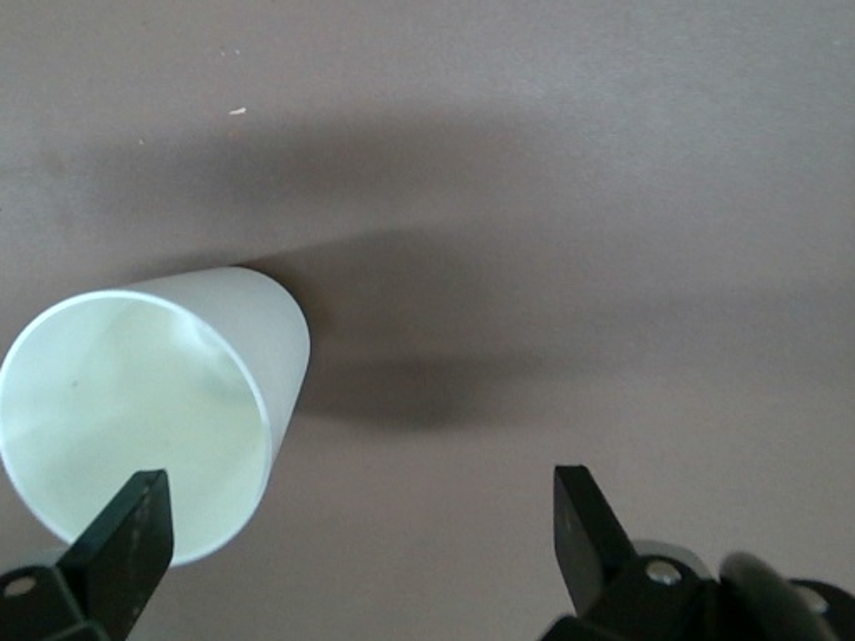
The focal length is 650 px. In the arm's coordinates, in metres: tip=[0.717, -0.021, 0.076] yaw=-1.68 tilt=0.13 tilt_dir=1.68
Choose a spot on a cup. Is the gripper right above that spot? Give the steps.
Cup: pixel (175, 373)
Going straight down, the gripper lands at: (400, 370)
Offset right in the image: about -0.084 m
Offset up in the image: about 0.000 m
Image right, in the arm's axes = (cos(yaw), sin(yaw)) = (cos(-1.68), sin(-1.68)) = (-0.109, -0.994)
Image up, in the arm's axes = (-sin(yaw), cos(yaw)) = (0.994, -0.109)
Move = offset right * image right + offset up * image up = -0.084 * (-0.109, -0.994) + 0.000 * (0.994, -0.109) = (0.009, 0.083) m
Target = tip + move = (0.717, -0.021) + (0.009, 0.083) = (0.726, 0.062) m
Distance to move = sqrt(0.009^2 + 0.083^2) = 0.083 m
Lined up (within 0.02 m)? 0.083 >= 0.02, so no
